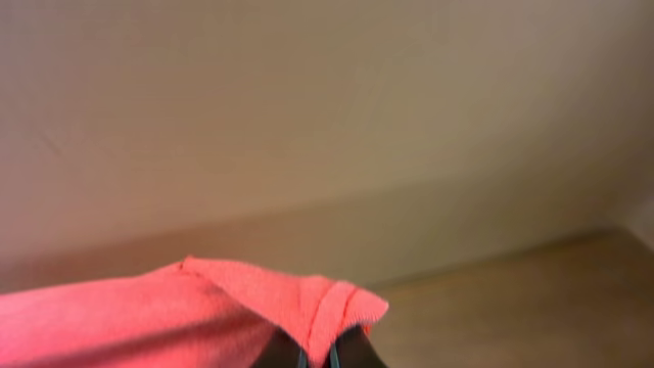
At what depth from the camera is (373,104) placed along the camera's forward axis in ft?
1.182

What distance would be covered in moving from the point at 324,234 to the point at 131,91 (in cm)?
29.5

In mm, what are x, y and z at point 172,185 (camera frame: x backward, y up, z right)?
(-381, -3, -175)

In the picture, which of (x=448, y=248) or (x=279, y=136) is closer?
(x=279, y=136)

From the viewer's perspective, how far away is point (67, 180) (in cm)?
35.4

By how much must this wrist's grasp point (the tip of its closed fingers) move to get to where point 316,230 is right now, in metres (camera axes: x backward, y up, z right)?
(-0.375, -0.032, -0.011)

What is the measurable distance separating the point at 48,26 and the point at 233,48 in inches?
5.68

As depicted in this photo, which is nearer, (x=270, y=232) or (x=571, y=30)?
(x=571, y=30)

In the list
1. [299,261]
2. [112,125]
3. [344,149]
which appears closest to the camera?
[112,125]

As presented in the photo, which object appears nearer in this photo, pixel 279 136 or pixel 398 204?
pixel 279 136

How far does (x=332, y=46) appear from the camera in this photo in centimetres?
31.2

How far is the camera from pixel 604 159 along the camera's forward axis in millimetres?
483

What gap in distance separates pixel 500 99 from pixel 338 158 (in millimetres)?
201

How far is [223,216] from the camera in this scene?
0.424 metres

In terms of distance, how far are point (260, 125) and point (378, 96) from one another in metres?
0.130

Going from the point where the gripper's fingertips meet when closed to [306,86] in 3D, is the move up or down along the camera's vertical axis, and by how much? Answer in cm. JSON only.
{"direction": "up", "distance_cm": 13.2}

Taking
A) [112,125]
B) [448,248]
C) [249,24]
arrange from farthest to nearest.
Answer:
[448,248]
[112,125]
[249,24]

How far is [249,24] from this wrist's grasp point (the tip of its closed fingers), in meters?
0.267

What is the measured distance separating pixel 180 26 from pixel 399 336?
526mm

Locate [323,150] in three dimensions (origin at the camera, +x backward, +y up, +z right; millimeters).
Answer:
(-387, 37, -1)

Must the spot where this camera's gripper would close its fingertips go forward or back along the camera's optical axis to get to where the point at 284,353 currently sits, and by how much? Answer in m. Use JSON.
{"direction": "back", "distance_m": 0.036}

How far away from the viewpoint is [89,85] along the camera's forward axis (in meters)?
0.297

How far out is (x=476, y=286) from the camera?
0.579m

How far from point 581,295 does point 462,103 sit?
1.361 ft

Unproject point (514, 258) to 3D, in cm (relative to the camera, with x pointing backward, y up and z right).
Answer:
(-60.7, -13.9, 35.1)

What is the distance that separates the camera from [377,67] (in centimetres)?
33.4

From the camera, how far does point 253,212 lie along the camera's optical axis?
16.83 inches
